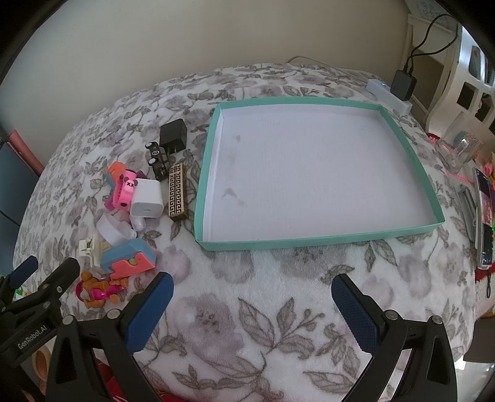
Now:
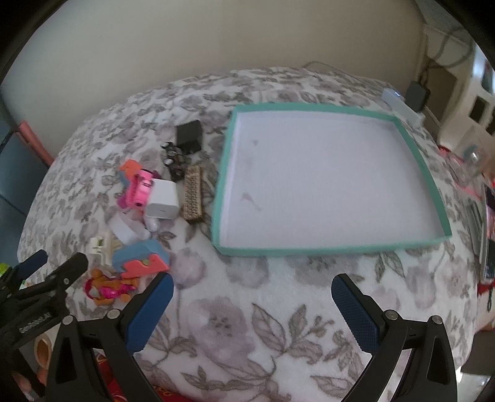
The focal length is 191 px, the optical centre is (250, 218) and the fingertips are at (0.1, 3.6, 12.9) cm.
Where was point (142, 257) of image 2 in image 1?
[129, 257]
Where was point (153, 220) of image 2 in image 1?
[139, 219]
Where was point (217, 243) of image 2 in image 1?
[200, 238]
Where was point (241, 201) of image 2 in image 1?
[224, 196]
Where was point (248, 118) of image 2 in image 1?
[231, 114]
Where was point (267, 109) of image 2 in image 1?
[249, 105]
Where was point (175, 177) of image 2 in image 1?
[160, 177]
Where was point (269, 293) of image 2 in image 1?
[256, 288]
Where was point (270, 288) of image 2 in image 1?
[256, 283]
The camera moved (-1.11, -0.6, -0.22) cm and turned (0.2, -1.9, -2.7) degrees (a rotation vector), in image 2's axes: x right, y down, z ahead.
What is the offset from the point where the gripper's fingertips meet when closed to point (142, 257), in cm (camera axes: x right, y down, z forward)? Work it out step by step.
Match in image 1: (129, 257)
Lens distortion: too large to triangulate
Depth ≈ 17.6 cm
Right of the camera ≈ -11.5 cm
Down from the camera ≈ 4.2 cm
Offset = (right, down, depth) - fingertips = (-11.5, 4.2, 17.6) - (0.1, 3.6, 12.9) = (-11.6, 0.6, 4.7) cm
Between the fingers? no
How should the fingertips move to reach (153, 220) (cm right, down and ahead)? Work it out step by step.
Match in image 1: (139, 219)
Lens distortion: too large to triangulate
Depth ≈ 21.7 cm
Right of the camera ≈ -12.1 cm
Down from the camera ≈ 0.2 cm
Offset = (right, down, depth) - fingertips = (-12.1, 0.2, 21.7) - (0.1, 3.6, 12.9) = (-12.2, -3.4, 8.8) cm
Between the fingers? no
